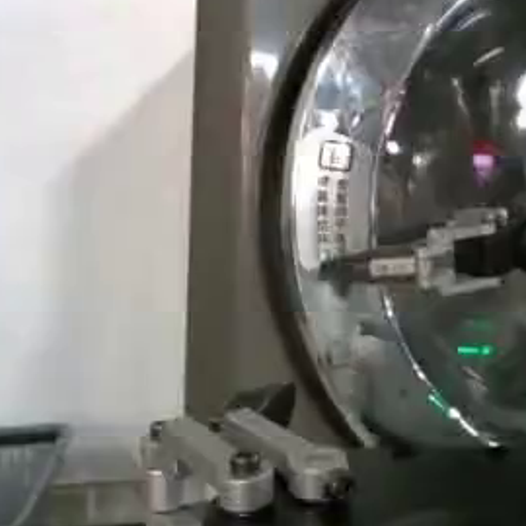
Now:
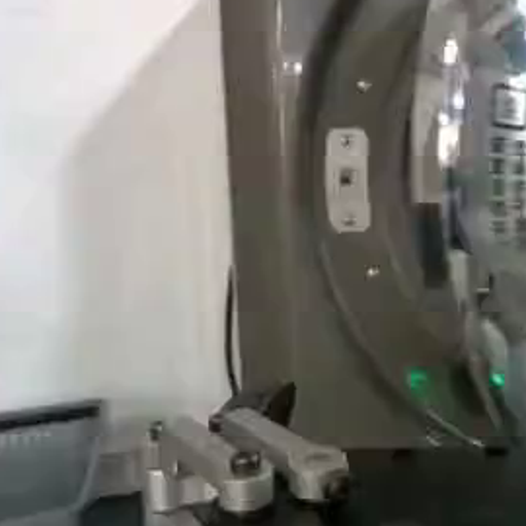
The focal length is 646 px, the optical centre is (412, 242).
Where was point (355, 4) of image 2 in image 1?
[328, 31]
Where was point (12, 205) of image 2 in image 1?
[1, 223]
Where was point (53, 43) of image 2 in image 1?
[59, 69]
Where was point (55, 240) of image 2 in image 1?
[39, 260]
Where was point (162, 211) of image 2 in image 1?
[149, 239]
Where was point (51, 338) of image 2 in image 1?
[24, 358]
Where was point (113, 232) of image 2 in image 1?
[99, 257]
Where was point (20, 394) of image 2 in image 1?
out of view
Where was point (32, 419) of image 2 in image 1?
out of view
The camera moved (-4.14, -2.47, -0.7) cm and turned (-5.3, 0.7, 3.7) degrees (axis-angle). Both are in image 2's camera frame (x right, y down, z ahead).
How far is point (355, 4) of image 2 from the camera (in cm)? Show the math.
In image 1: (328, 31)
Lens distortion: small
With the camera's turn undone = (328, 31) rotated by (5.3, -0.7, -3.7) degrees = (301, -31)
Parallax in x = 301 − 355 = -54 px
Pixels from centre = 301 − 412 = -111 px
Depth = (focal length × move right − pixels from centre × move ahead) / parallax = (646 × (-4.14) − (-111) × (-0.7)) / (-54) = (-2674.44 − 77.7) / (-54) = -2752.14 / (-54) = 51.0 cm
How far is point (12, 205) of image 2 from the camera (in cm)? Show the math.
In image 1: (1, 223)
Lens distortion: small
With the camera's turn undone = (1, 223) rotated by (5.3, -0.7, -3.7) degrees = (-15, 190)
Parallax in x = -15 − 12 = -27 px
Pixels from centre = -15 − 412 = -427 px
Depth = (focal length × move right − pixels from centre × move ahead) / parallax = (646 × (-4.14) − (-427) × (-0.7)) / (-27) = (-2674.44 − 298.9) / (-27) = -2973.34 / (-27) = 110.1 cm
